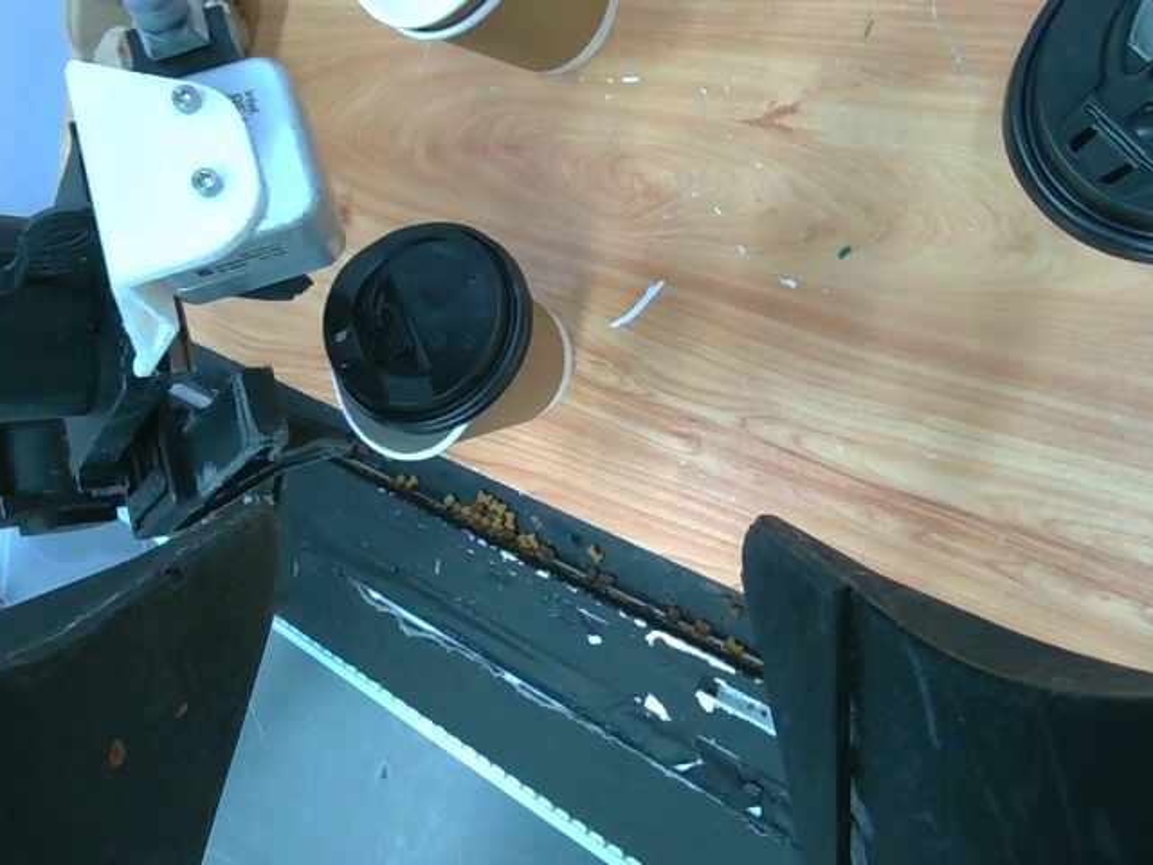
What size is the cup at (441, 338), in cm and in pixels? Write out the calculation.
Real size ~ 9.0 cm
Endpoints: (401, 231), (478, 435)
Size in the image = sqrt((478 - 401)**2 + (435 - 231)**2) = 218 px
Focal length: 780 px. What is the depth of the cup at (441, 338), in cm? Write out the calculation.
Depth = focal length * real size / size in the image = 780 * 9.0 / 218 = 32.2 cm
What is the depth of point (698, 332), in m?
0.355
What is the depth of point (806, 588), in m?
0.110
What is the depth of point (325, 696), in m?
0.502
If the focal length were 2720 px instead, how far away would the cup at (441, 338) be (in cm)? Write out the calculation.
Depth = focal length * real size / size in the image = 2720 * 9.0 / 218 = 112.3 cm
